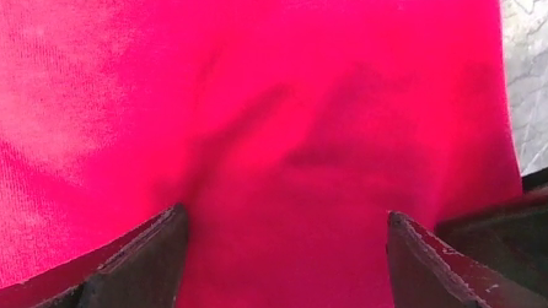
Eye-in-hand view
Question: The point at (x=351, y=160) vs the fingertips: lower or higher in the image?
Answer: Higher

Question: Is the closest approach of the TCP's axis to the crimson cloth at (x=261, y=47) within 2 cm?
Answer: No

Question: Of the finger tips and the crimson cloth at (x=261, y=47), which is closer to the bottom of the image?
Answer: The finger tips

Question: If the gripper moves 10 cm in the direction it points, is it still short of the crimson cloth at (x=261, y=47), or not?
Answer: No

